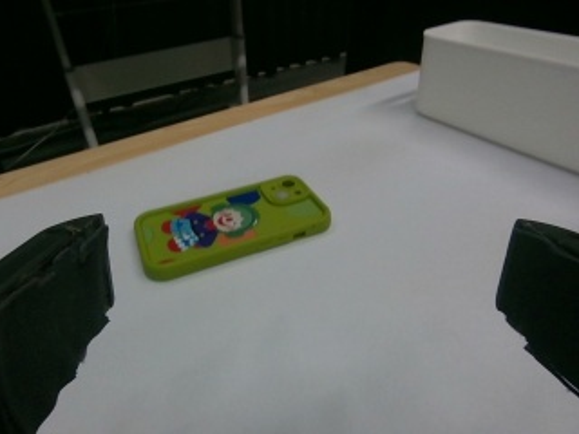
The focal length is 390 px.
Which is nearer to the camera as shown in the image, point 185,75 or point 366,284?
point 366,284

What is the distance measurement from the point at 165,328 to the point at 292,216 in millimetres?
132

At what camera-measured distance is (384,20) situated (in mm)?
1418

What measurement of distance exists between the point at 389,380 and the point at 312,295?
0.073 m

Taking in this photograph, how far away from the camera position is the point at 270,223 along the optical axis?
1.027 feet

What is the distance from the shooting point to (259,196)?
341 millimetres

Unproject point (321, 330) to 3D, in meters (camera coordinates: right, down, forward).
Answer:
(0.019, 0.070, 0.244)

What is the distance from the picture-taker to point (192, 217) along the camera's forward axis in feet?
1.043

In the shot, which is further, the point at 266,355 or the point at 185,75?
the point at 185,75

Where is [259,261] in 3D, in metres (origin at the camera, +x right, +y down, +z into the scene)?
(-0.023, 0.033, 0.293)

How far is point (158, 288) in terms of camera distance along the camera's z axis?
269mm

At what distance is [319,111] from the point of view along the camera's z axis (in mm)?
517

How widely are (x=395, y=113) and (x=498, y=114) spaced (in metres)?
0.125

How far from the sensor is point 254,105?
1.925ft

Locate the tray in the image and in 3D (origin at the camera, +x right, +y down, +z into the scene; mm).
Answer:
[538, 94], at (234, -115, 382)

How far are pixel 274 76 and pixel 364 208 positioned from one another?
7.775 ft

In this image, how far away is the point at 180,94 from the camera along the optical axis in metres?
2.253

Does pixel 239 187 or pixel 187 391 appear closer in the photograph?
pixel 187 391
